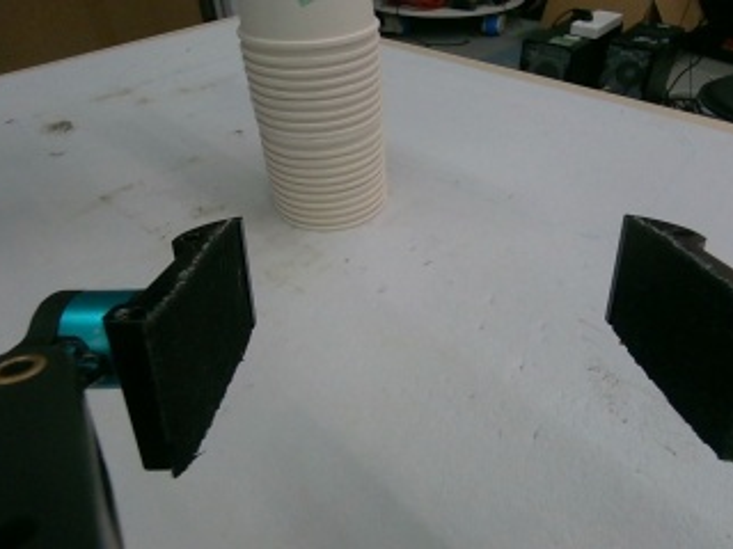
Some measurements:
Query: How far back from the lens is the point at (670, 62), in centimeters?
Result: 158
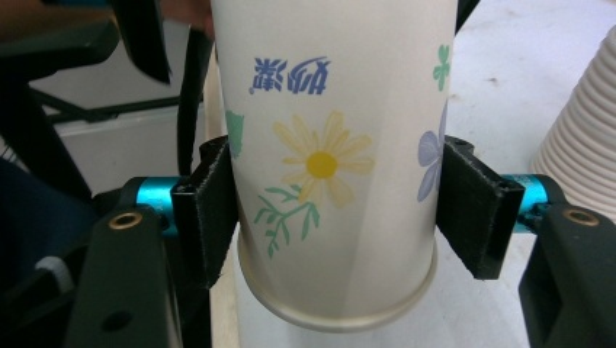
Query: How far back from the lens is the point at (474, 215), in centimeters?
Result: 8
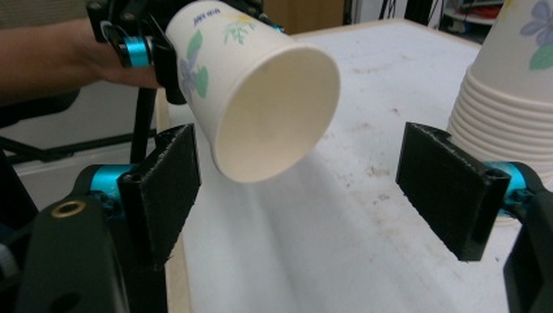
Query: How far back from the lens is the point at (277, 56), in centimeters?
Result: 11
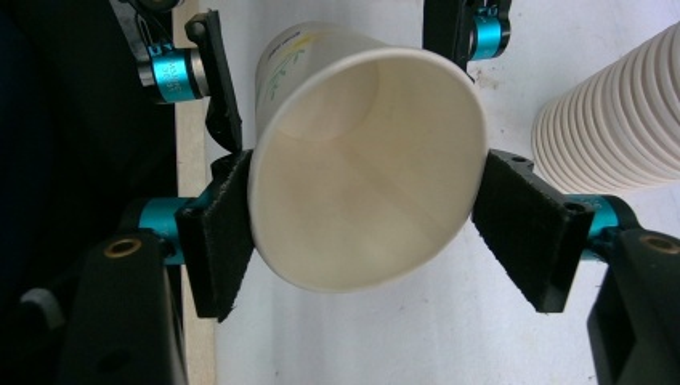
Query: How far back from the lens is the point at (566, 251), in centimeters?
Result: 7
